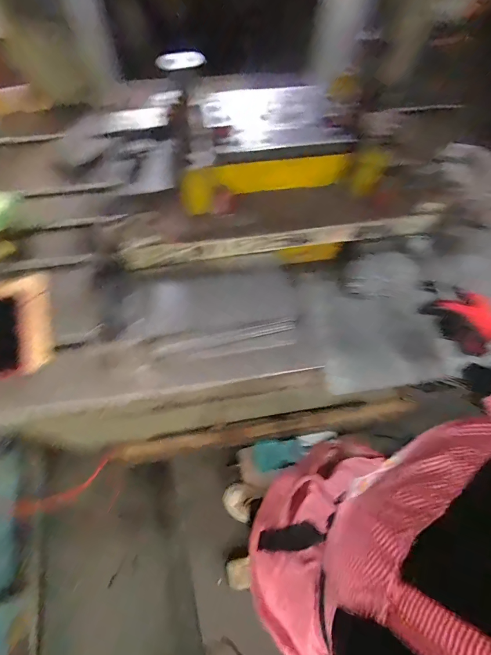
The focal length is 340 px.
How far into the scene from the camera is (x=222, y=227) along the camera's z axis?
2.022ft

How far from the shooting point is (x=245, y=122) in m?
0.586

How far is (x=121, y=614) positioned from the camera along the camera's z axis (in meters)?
1.342

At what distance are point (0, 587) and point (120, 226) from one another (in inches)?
50.08

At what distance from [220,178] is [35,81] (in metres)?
0.880

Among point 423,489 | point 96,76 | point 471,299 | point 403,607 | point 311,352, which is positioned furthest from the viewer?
point 96,76

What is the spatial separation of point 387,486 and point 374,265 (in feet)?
1.725

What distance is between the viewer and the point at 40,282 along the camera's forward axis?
68.0 centimetres

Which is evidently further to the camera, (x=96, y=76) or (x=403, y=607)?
(x=96, y=76)

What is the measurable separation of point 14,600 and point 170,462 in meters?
0.691

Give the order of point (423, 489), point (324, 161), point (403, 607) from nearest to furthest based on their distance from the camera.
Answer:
1. point (403, 607)
2. point (423, 489)
3. point (324, 161)

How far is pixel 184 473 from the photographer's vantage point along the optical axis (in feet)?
5.341

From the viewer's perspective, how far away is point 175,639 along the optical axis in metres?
1.369

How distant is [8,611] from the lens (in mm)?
1097

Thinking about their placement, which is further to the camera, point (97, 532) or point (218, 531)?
point (218, 531)

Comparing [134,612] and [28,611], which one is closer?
[28,611]

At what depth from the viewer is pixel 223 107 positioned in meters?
0.595

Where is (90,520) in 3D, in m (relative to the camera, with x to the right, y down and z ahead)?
(-0.654, 0.812, 1.439)

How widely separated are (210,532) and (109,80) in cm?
178.7

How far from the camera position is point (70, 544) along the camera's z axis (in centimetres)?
136.7

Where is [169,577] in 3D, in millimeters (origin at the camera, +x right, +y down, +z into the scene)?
(-328, 1081, 1480)

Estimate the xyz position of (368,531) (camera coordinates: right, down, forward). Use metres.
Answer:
(0.092, 0.153, 0.257)

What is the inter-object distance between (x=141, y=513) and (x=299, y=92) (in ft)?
5.448
